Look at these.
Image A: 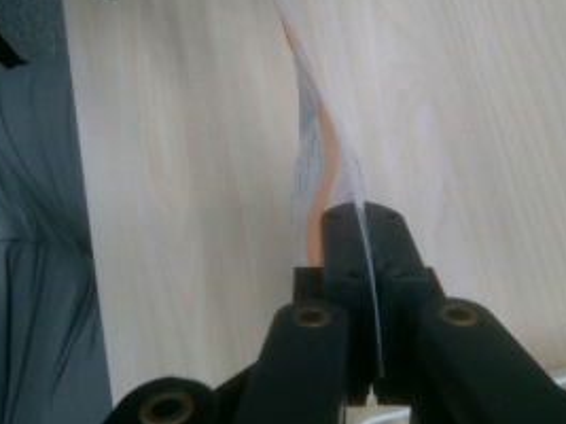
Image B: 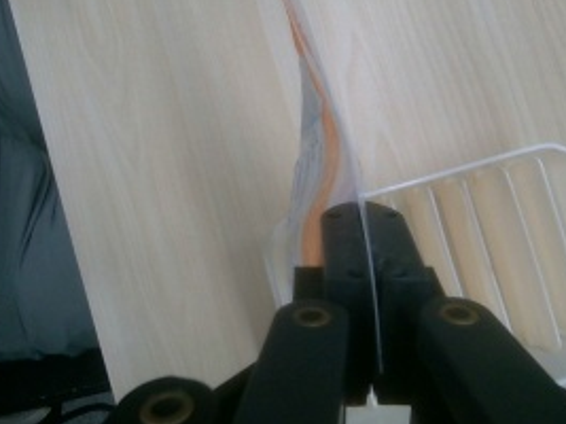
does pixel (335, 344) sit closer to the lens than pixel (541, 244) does Yes
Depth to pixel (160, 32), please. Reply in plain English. It's about 0.376 m away.
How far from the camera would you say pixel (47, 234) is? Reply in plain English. The camera is 0.427 m from pixel (47, 234).
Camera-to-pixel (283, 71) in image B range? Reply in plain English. Roughly 0.369 m.
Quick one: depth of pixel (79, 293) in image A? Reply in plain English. Estimated at 0.410 m.
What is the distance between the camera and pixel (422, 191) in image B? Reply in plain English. Estimated at 0.347 m.
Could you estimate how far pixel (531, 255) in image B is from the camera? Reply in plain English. 0.332 m from the camera.
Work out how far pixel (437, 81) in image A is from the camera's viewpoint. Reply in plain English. 0.343 m, roughly.
